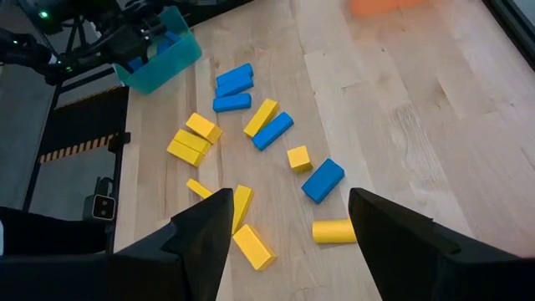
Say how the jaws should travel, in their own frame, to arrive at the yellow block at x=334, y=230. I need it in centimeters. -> Right by 7.7 centimeters, then down by 16.8 centimeters, then forward by 20.4 centimeters.
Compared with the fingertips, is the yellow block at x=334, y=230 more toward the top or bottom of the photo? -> Bottom.
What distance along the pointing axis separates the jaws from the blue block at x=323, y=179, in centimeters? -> 25.3 centimeters.
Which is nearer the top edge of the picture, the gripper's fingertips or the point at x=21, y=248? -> The gripper's fingertips.
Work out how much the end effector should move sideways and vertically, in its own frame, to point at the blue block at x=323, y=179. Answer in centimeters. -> Right by 6.8 centimeters, then down by 11.7 centimeters.
